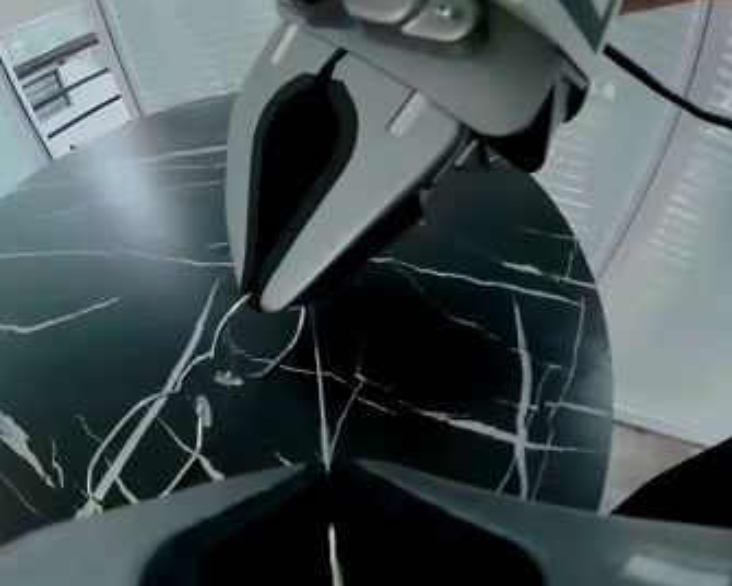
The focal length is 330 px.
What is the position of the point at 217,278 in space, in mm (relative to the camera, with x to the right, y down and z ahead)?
(-96, -10, 201)

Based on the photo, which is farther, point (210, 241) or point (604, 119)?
point (604, 119)

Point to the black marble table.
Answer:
(27, 322)

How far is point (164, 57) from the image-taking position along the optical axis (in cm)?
56.2

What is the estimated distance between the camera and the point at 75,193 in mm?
309

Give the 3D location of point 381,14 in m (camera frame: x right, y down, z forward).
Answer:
(0.005, -0.071, 0.071)

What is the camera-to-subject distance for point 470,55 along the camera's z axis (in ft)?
0.239

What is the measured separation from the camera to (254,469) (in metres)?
0.126

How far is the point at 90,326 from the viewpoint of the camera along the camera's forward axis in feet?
0.583

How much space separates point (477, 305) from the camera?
0.585 ft

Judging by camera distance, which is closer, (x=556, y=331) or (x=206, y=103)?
(x=556, y=331)

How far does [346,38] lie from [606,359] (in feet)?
0.603

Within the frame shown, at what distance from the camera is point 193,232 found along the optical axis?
23.5 centimetres

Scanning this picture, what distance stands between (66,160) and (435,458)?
64.9 cm

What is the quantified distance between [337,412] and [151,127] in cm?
52.1

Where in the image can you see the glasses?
(333, 554)

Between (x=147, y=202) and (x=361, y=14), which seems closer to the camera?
(x=361, y=14)

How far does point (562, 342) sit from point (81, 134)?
2.269 m

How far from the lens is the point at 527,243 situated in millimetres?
208
